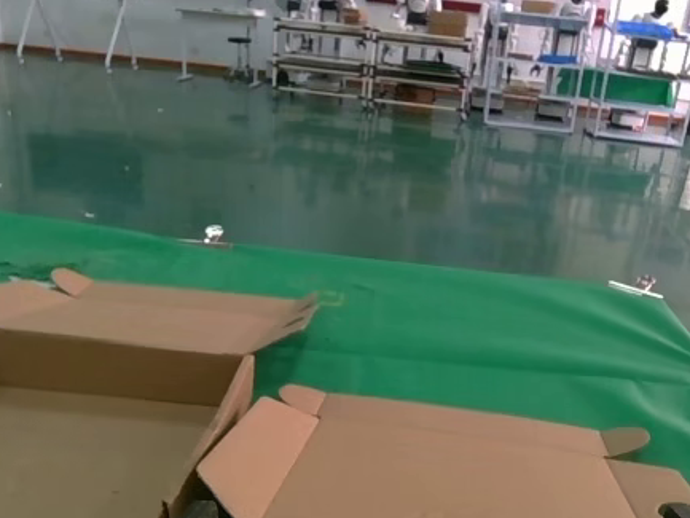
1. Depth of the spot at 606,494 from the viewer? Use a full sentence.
The camera is separated from the spot at 606,494 by 16.0 in.
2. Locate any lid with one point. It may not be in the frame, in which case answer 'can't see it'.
446,488
